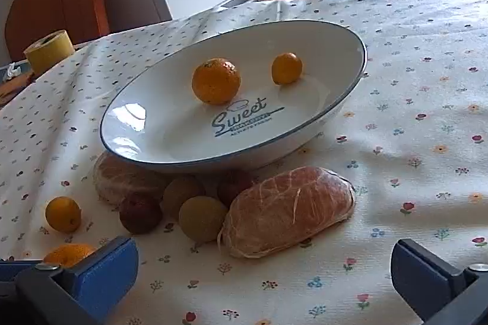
1. If you push the yellow tape roll toward the centre of the photo, on which side of it are you, left or right?
(A) right (B) left
(B)
2. At a constant speed, which of the orange @ (214, 83) or the yellow tape roll would the camera reach sooner if heading straight for it?
(A) the yellow tape roll (B) the orange
(B)
3. Seen from the camera, does reaching the orange @ (214, 83) from its left put the hand between the yellow tape roll and the orange @ (214, 83)?
(A) yes (B) no
(A)
